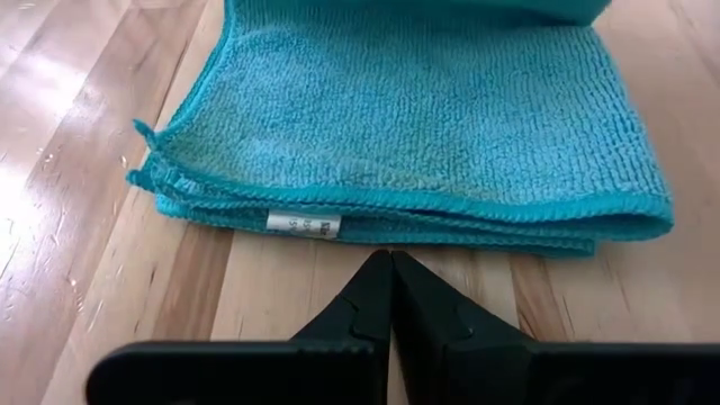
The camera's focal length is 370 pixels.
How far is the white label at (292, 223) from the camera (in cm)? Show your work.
Real span ≈ 2.1 cm
Endpoints: (267, 222), (340, 227)
Apparent span = √((340 − 267)² + (227 − 222)²) = 73 px
Distance from the camera = focal length × real span / apparent span = 370 × 2.1 / 73 = 10.6 cm
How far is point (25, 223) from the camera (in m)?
0.128
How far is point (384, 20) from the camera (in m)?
0.138
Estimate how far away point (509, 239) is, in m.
0.103
